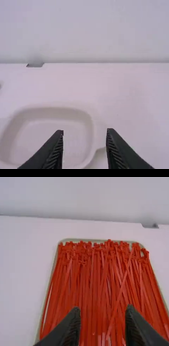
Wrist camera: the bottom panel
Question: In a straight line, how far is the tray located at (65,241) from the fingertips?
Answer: 14.0 inches

